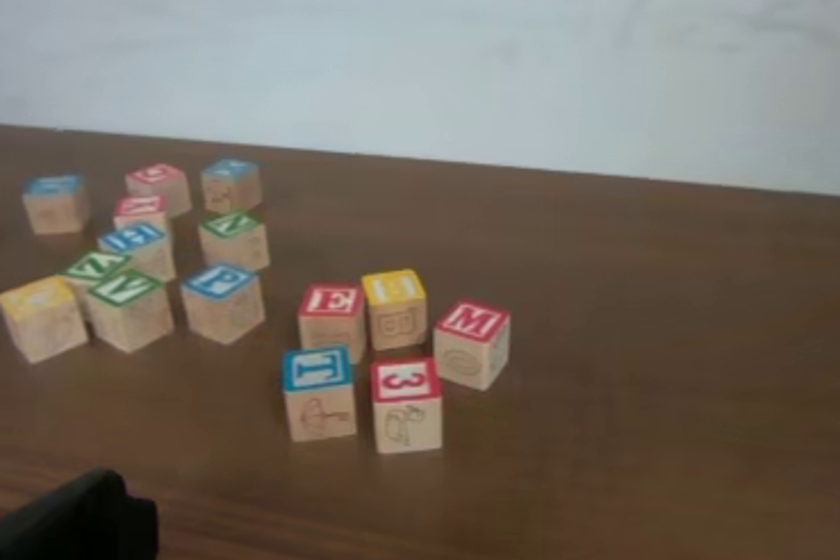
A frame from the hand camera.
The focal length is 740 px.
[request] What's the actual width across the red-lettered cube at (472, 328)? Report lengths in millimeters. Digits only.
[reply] 40
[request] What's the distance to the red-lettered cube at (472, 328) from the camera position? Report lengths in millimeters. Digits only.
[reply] 378
